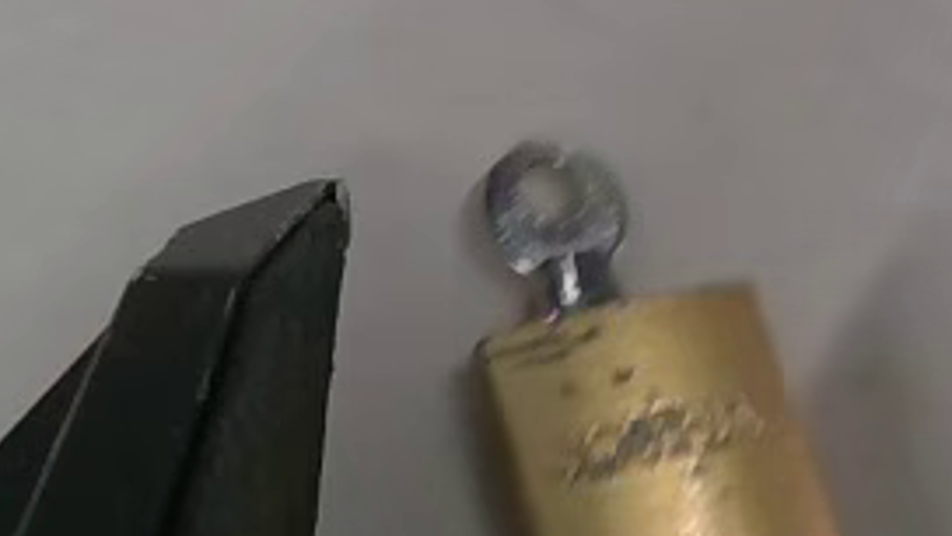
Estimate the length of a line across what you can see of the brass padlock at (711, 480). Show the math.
True size ≈ 2.3 cm
Endpoints: (530, 530), (810, 454)
Size in the image = √((810 − 530)² + (530 − 454)²) = 290 px
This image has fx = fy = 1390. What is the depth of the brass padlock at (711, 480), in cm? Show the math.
Depth = focal length × true size / size in the image = 1390 × 2.3 / 290 = 11.0 cm
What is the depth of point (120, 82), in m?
0.113
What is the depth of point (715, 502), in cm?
10.1
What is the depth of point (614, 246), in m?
0.116
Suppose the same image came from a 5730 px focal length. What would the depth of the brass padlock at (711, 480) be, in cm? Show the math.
Depth = focal length × true size / size in the image = 5730 × 2.3 / 290 = 45.4 cm
